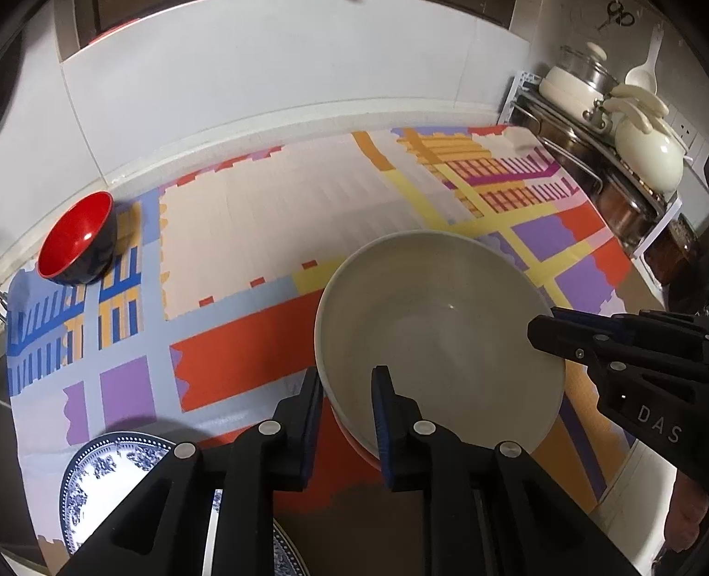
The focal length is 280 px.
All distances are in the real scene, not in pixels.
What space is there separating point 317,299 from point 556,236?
0.335 m

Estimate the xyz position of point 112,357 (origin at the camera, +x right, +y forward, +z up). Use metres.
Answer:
(-0.217, 0.180, -0.059)

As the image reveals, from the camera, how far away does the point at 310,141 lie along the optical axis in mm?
354

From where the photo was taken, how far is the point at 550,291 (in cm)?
26.1

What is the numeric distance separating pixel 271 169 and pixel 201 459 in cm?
32.8

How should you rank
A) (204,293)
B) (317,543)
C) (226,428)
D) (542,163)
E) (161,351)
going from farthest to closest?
(542,163)
(204,293)
(161,351)
(226,428)
(317,543)

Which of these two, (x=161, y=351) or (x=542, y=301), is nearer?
(x=542, y=301)

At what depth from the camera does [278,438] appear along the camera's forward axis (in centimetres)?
6.9

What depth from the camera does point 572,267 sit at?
0.288 metres

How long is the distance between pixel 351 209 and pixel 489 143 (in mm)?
352

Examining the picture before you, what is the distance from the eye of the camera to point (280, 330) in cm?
21.3

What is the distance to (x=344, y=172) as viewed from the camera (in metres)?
0.330

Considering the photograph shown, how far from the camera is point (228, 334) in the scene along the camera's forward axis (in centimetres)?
20.7

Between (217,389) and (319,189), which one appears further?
(319,189)

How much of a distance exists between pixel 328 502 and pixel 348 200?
0.284 meters

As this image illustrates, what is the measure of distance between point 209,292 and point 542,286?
0.336m

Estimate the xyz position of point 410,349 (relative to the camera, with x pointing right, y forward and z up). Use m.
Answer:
(0.032, 0.156, -0.035)

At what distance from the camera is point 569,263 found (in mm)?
290

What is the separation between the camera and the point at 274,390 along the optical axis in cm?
18.7

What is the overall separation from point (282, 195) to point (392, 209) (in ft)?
0.403

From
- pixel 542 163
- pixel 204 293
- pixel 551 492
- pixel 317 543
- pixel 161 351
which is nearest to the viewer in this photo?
pixel 551 492

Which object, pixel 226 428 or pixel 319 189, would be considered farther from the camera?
pixel 319 189

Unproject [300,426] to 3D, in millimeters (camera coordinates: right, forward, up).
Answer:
(-16, 76, -41)
